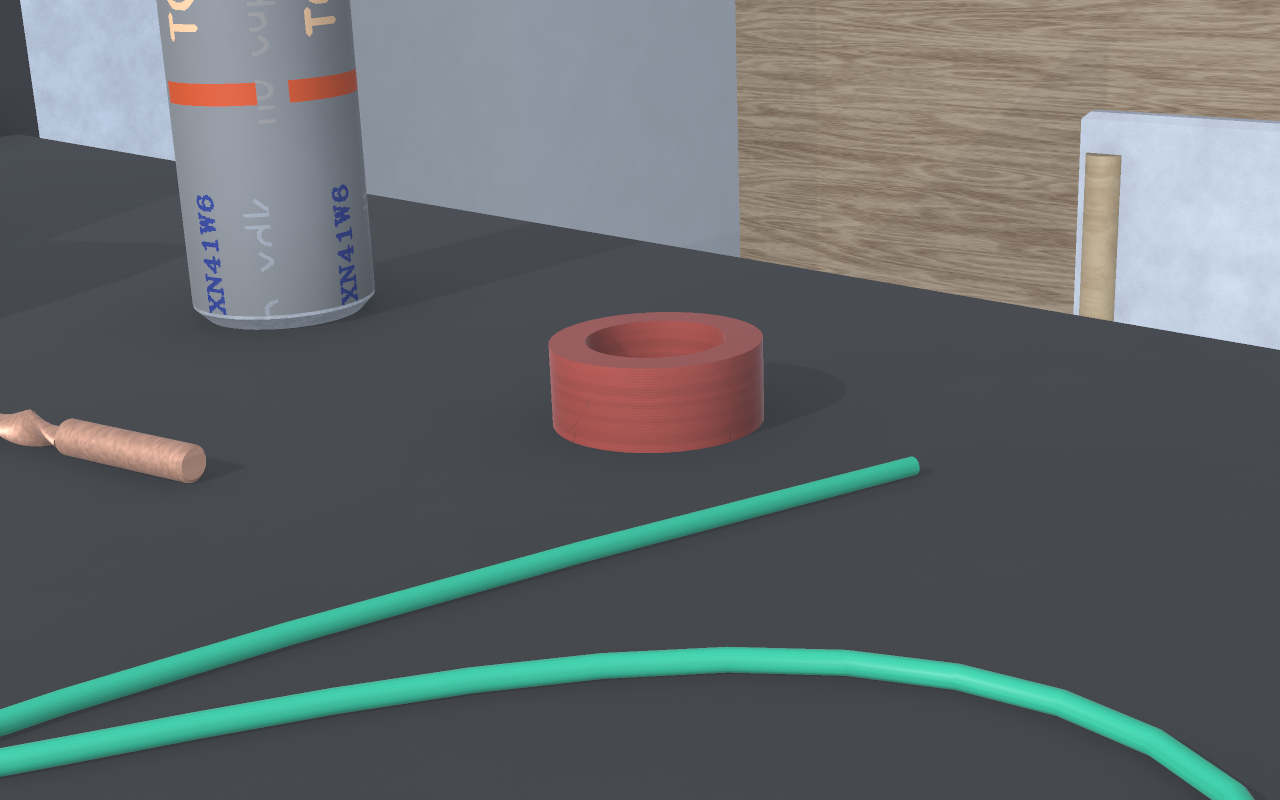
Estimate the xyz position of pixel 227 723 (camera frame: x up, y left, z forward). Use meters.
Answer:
(-0.047, 0.060, 0.243)

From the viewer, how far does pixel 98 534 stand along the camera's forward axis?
32.5cm

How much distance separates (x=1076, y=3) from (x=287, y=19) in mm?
3132

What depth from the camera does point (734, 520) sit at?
1.038ft

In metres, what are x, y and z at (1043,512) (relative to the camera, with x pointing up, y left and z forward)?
(-0.021, -0.077, 0.318)

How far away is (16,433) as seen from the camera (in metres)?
0.379

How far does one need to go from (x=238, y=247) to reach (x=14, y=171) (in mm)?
369

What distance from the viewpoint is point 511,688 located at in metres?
0.255

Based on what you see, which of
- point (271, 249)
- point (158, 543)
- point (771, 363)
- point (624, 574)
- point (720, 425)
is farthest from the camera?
point (271, 249)

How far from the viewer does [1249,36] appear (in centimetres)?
312.8

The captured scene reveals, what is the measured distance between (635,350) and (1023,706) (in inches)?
6.71

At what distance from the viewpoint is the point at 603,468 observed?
0.351 metres

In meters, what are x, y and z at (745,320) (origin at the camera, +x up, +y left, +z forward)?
(0.022, -0.029, 0.465)

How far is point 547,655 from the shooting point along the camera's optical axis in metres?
0.267

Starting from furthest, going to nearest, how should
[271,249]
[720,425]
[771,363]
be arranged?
1. [271,249]
2. [771,363]
3. [720,425]

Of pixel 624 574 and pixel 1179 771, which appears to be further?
pixel 624 574

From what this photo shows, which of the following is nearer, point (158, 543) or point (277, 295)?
point (158, 543)

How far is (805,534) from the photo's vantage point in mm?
312

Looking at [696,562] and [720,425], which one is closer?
[696,562]

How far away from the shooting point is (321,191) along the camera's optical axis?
466 millimetres

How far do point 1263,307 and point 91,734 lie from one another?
3.589 ft

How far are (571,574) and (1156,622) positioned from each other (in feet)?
0.328

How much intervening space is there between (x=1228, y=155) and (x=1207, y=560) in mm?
965
